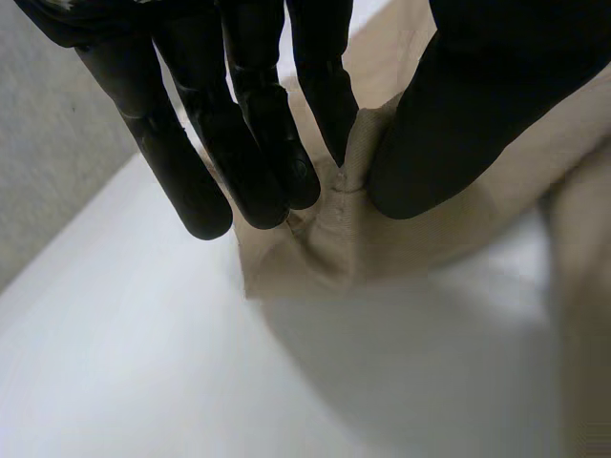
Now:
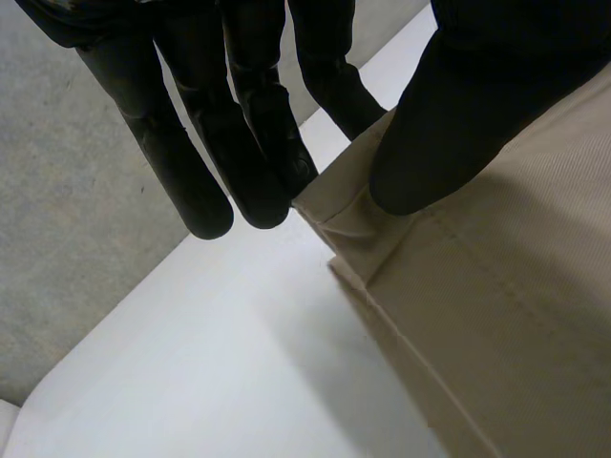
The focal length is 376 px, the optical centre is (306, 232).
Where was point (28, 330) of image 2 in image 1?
out of view
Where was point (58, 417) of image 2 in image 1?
[1, 341]
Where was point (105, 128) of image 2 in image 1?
[20, 33]
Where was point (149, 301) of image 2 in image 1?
[92, 224]
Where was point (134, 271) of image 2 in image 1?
[73, 199]
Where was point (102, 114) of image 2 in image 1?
[14, 16]
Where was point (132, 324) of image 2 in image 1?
[75, 247]
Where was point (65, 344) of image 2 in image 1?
[2, 279]
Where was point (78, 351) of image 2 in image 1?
[18, 283]
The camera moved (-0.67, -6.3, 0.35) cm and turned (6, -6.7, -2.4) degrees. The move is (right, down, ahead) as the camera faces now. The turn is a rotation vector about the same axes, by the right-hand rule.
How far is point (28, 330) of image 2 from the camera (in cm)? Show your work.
Match in image 1: out of view, so can't triangulate
Depth by eye ~ 54.3 cm
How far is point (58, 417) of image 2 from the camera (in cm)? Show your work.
Match in image 1: (1, 341)
Lens distortion: small
Corrected for the turn = (1, 341) rotated by (-6, 6.7, 2.4) degrees = (55, 362)
Shift in y = 362 - 417 = -55 px
Pixels from centre = 362 - 232 = 130 px
Depth = (focal length * move down - pixels from centre * move ahead) / shift = (376 * (-6.3) - 130 * 0.35) / (-55) = (-2368.8 - 45.5) / (-55) = -2414.3 / (-55) = 43.9 cm
